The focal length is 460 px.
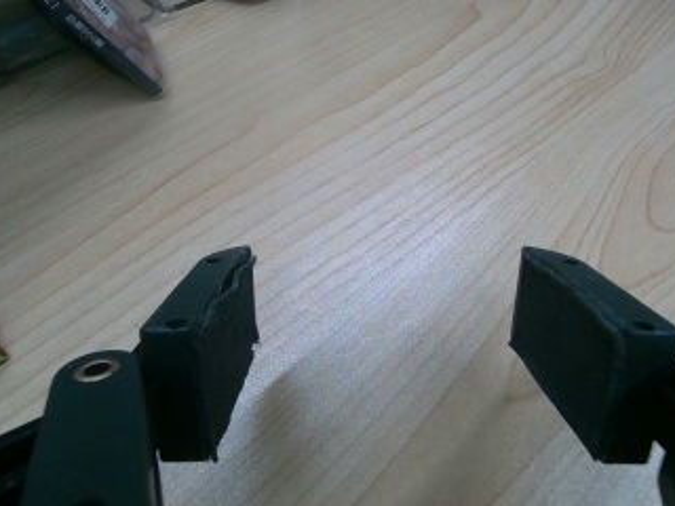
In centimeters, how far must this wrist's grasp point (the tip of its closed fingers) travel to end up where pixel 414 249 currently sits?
2.9

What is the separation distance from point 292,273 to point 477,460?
69mm

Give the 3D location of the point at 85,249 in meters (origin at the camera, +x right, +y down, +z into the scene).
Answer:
(-0.079, -0.001, 0.143)

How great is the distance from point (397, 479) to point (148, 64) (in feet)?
0.57

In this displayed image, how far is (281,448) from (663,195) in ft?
0.46

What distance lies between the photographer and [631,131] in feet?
0.54

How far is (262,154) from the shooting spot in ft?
0.54

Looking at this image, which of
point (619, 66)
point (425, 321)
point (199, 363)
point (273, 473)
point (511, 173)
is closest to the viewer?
point (199, 363)

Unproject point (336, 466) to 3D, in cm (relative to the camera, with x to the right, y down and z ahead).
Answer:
(0.0, 4.8, 10.3)

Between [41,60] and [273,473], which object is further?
[41,60]

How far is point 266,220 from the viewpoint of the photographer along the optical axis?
0.483 feet

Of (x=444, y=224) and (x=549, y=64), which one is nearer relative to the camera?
(x=444, y=224)

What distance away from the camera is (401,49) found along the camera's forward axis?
0.668 feet

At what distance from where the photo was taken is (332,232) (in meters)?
0.14

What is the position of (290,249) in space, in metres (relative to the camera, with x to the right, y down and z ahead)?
(-0.014, -0.001, 0.140)

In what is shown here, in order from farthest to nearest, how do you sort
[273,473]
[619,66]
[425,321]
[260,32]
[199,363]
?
[260,32]
[619,66]
[425,321]
[273,473]
[199,363]

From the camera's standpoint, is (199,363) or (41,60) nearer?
(199,363)

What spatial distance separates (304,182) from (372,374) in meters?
0.07

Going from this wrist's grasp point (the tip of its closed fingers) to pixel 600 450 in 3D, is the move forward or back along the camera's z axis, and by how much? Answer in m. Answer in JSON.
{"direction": "back", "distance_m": 0.043}

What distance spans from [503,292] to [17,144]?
0.18 meters

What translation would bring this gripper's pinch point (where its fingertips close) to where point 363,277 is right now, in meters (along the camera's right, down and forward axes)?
(-0.003, -0.001, 0.019)

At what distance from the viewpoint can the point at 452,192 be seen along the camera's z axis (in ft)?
0.49

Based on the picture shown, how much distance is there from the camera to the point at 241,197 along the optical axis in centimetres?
15.4

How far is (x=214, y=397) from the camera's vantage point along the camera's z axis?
0.07 metres

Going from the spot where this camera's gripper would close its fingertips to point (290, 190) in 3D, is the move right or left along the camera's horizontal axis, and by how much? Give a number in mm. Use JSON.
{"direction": "left", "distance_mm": 26}

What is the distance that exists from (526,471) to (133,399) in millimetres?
85

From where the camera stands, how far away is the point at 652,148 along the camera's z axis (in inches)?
6.29
